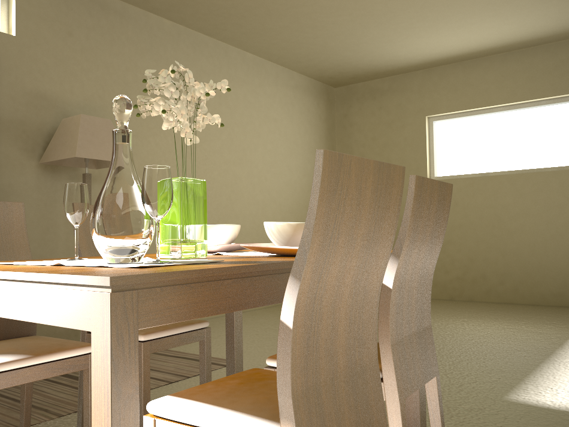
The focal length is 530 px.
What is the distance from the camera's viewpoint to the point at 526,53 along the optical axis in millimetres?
6194

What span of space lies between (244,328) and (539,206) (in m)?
3.68

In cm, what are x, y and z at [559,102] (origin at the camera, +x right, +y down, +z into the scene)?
(315, -127, 605)

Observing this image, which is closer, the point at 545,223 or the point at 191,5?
the point at 191,5

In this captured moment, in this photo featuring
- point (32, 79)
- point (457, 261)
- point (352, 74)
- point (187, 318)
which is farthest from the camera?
point (352, 74)

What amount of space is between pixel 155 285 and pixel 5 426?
195 centimetres

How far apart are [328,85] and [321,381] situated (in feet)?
22.6

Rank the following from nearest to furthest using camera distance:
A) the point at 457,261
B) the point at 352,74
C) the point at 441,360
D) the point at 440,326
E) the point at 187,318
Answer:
the point at 187,318 → the point at 441,360 → the point at 440,326 → the point at 457,261 → the point at 352,74

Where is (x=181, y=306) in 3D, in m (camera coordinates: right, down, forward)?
(-0.21, 0.19, 1.07)

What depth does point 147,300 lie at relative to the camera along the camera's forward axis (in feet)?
3.28

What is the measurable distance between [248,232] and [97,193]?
1.99 meters

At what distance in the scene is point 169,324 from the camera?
230cm

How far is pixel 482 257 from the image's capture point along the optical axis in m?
6.44

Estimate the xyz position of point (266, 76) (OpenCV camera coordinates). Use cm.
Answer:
(-22, -167, 647)

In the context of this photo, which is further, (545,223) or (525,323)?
(545,223)

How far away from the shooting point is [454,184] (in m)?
6.67

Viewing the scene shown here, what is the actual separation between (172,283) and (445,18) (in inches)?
200

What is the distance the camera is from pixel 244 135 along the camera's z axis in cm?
609

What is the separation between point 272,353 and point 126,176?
281cm

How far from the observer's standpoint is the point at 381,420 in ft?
4.14

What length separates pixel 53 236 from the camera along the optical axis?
421 cm

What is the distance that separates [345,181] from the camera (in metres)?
1.06
